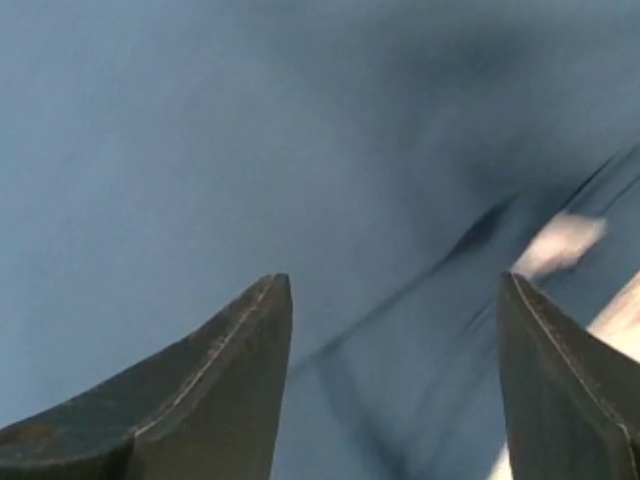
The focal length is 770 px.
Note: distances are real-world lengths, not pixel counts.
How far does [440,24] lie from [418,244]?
0.205 feet

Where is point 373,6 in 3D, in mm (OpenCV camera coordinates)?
(15, -66, 213)

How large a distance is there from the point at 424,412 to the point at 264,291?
11.0 cm

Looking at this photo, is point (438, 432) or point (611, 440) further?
point (438, 432)

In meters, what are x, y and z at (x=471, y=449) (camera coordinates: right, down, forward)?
(0.045, 0.062, 0.226)

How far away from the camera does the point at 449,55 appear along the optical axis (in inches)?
8.26

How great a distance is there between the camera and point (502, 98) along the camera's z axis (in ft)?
0.673

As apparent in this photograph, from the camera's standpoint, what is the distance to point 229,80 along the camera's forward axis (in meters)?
0.223

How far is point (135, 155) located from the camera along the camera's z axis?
0.230 m

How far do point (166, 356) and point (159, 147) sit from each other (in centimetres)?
13.3

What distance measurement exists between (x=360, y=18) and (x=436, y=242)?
67mm

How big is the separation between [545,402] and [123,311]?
16.5 centimetres

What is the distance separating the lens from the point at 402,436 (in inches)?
9.04

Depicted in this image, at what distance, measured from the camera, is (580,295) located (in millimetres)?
215

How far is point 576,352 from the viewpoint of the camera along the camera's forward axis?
0.100 m

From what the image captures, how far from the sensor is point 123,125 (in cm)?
22.9

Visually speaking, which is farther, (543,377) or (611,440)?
(543,377)

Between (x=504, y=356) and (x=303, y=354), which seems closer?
(x=504, y=356)

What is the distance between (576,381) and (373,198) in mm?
134

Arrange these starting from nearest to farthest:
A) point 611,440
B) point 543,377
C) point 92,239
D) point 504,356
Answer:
point 611,440, point 543,377, point 504,356, point 92,239

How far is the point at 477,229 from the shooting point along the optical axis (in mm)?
216

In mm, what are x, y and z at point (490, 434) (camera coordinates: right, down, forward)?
(50, 57, 225)

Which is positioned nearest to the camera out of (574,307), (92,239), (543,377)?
(543,377)
